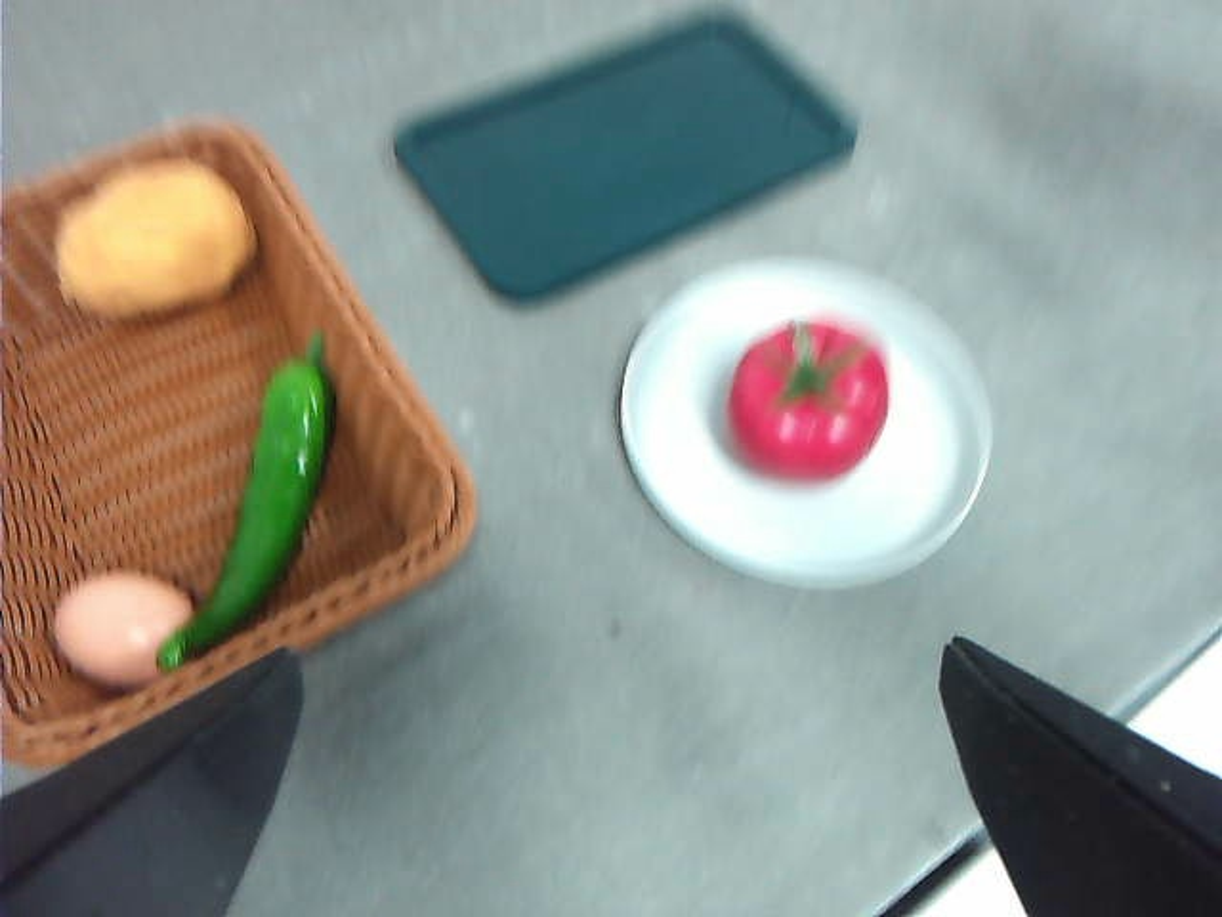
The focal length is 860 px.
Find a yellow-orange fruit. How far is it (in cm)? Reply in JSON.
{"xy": [159, 232], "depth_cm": 42.0}
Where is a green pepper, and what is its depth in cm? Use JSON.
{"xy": [277, 490], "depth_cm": 38.7}
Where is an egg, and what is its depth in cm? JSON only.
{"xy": [117, 627], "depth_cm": 34.4}
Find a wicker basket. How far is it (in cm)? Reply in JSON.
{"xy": [411, 478], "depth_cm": 38.7}
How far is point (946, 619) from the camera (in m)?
0.408
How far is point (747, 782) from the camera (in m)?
0.369
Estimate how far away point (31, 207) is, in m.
0.438
